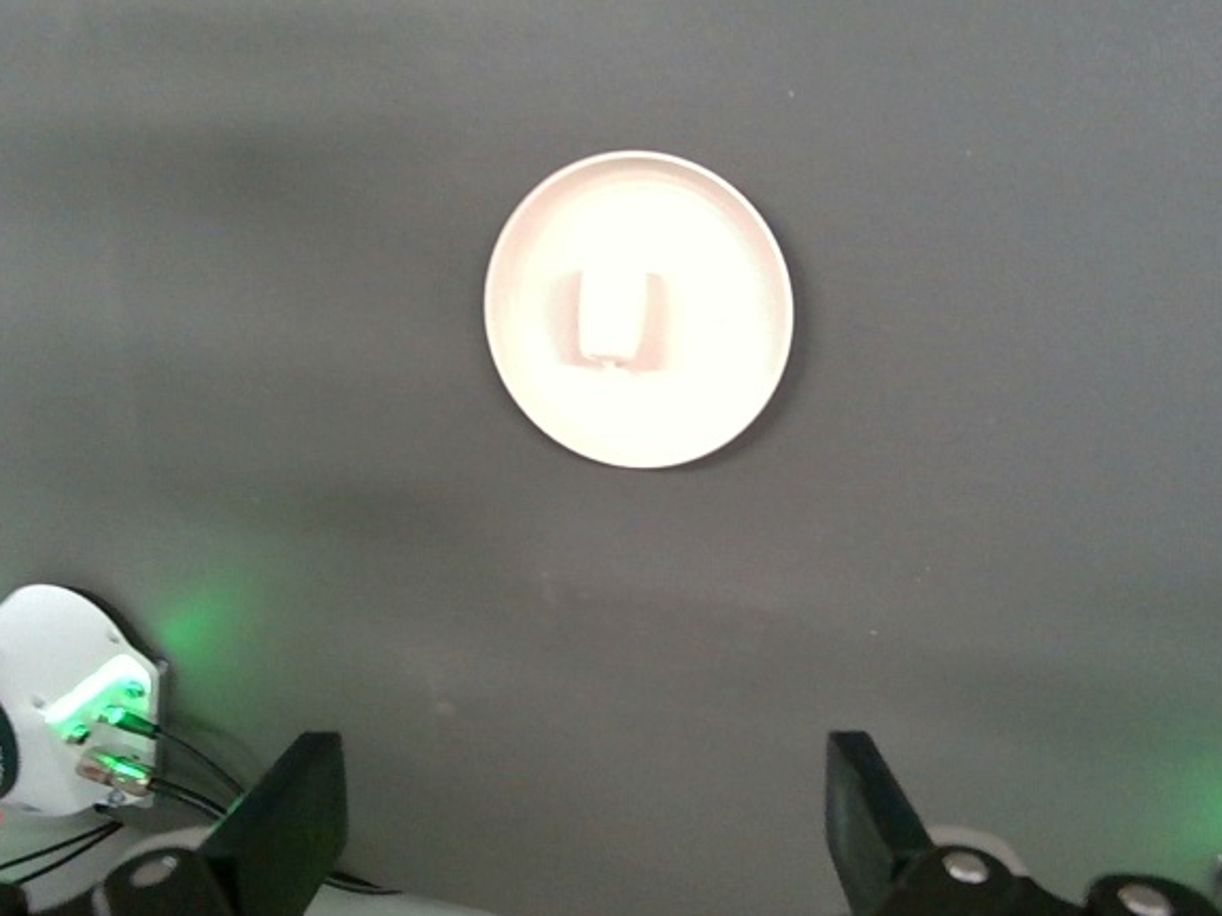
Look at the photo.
* **the plate at (725, 317) - width:** 19.8 cm.
* **viewer distance to the plate at (725, 317):** 52.2 cm.
